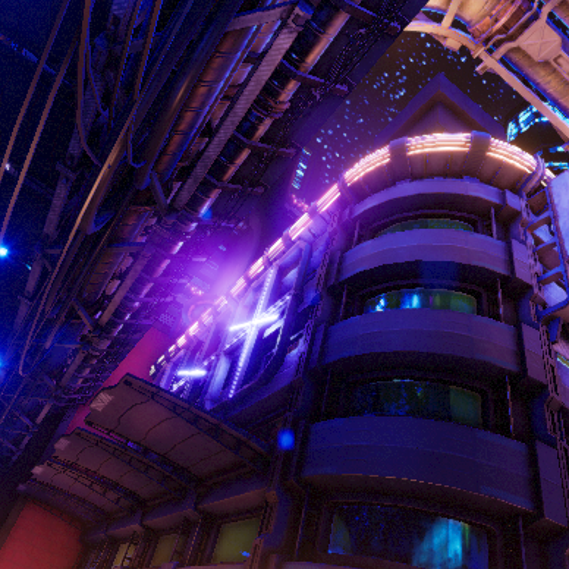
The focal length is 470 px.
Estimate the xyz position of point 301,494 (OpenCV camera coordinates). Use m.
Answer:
(0.35, 4.68, 10.22)

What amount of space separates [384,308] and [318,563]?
6821 mm

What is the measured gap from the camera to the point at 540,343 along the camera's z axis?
11.4 m

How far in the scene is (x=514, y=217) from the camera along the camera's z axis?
1476 centimetres

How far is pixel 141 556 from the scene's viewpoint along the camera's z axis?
1629 cm

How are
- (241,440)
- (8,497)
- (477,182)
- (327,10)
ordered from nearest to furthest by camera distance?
(327,10) → (241,440) → (477,182) → (8,497)

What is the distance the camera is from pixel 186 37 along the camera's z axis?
14.2 feet

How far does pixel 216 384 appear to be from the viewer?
17.8 metres

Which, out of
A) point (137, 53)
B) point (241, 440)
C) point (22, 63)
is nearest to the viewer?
point (137, 53)

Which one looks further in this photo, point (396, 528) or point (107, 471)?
point (107, 471)

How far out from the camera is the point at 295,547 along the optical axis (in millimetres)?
9541

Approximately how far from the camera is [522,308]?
12495mm

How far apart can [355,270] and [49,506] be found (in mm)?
21826

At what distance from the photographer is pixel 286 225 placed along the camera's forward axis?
50658mm

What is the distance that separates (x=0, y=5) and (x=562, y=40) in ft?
50.5

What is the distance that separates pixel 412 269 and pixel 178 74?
9658 millimetres

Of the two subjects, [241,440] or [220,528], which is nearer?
[241,440]

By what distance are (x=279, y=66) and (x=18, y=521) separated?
25338 mm

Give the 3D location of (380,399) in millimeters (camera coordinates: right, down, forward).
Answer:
(2207, 2728, 11126)

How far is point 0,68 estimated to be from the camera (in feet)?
41.5

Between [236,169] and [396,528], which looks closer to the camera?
[396,528]

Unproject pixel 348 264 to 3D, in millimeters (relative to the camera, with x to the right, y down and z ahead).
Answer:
(1847, -551, 14366)

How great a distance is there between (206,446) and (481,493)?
266 inches
